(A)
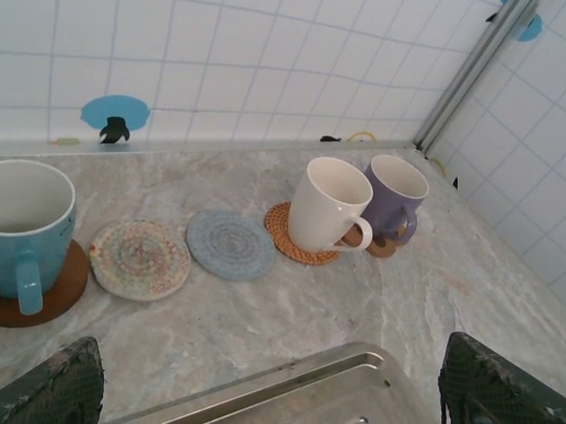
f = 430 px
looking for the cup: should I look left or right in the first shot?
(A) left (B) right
(A)
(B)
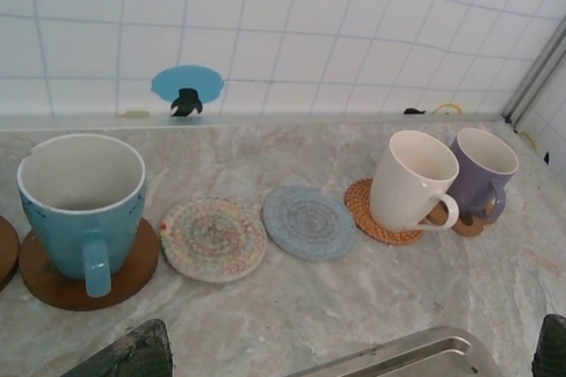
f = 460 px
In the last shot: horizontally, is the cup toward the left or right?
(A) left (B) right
(A)
